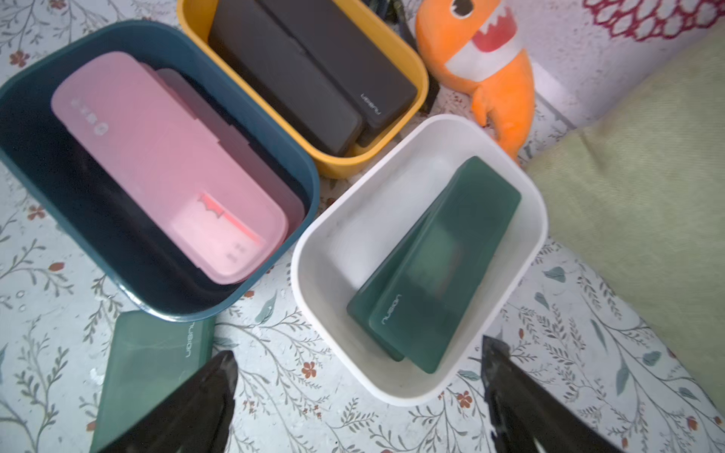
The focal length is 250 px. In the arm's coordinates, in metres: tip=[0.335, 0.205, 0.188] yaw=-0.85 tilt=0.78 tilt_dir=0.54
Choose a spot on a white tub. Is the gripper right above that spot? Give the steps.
White tub: pixel (333, 275)
Going straight down, the gripper lands at: (335, 334)
Error right in the image ≈ 0.000 m
Error up in the image ≈ 0.049 m
Image right, in the arm's axes = (cos(yaw), sin(yaw)) = (cos(-0.85), sin(-0.85)) = (0.660, -0.751)
Image up, in the arm's axes = (-sin(yaw), cos(yaw)) = (0.751, 0.660)
Move = error right × image right + error up × image up = 0.000 × (0.660, -0.751) + 0.049 × (0.751, 0.660) = (0.037, 0.032) m
Goal = tip + move = (0.335, 0.205) + (0.037, 0.032) = (0.372, 0.237) m
Length of the move = √(0.037² + 0.032²) = 0.049 m
Lined up (within 0.02 m)? 0.049 ≥ 0.02, so no
